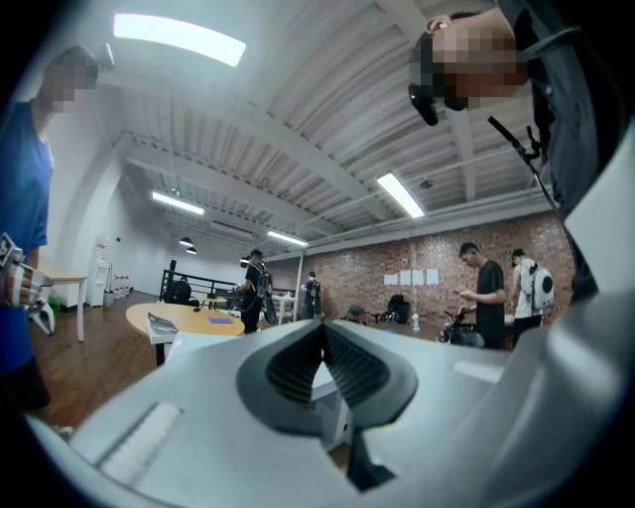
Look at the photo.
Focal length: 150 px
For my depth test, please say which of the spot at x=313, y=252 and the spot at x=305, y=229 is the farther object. the spot at x=313, y=252
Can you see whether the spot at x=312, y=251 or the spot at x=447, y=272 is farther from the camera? the spot at x=312, y=251
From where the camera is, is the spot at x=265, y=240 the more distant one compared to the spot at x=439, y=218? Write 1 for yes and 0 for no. 1
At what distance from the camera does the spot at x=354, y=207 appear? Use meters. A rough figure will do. 3.0 m
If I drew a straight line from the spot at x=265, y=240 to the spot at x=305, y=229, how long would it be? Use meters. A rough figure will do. 1.3 m
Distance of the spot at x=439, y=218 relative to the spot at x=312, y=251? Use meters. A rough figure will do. 3.6 m
